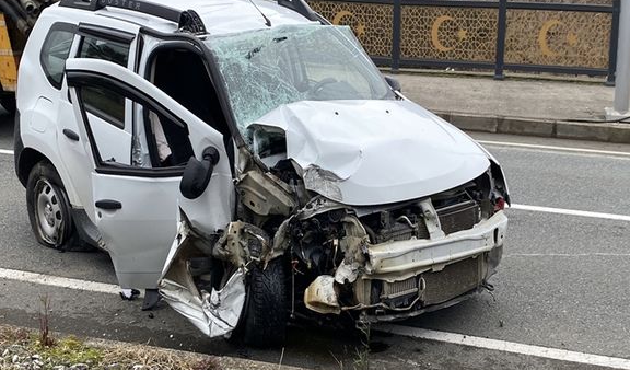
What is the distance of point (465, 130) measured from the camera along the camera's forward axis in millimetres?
12394

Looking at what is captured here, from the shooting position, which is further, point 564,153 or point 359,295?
point 564,153

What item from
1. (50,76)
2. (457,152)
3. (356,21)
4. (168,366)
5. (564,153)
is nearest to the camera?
(168,366)

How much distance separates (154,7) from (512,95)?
905 cm

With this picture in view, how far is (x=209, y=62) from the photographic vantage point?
5535 mm

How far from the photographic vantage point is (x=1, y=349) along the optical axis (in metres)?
4.71

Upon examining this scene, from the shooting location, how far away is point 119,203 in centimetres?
524

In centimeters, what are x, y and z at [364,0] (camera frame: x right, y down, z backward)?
(92, -340, -1611)

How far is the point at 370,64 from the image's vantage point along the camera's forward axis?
6.59 metres

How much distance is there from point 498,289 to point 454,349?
105cm

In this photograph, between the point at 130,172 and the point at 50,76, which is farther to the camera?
the point at 50,76

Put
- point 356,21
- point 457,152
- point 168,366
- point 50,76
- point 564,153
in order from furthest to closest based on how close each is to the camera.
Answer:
1. point 356,21
2. point 564,153
3. point 50,76
4. point 457,152
5. point 168,366

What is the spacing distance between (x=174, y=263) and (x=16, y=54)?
671 centimetres

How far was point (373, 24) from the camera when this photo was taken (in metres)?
16.1

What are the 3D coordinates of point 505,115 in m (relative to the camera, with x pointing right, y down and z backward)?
(2.75, -1.00, -12.52)

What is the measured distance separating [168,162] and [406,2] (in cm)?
1121

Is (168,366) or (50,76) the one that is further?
(50,76)

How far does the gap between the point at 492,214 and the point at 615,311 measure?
1.17 metres

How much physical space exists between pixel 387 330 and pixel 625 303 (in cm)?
172

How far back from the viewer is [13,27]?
10.7 m

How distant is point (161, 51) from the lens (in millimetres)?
5707

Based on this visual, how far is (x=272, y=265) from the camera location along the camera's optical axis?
4849 millimetres

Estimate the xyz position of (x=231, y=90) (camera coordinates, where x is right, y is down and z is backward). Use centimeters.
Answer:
(-52, -59, -546)
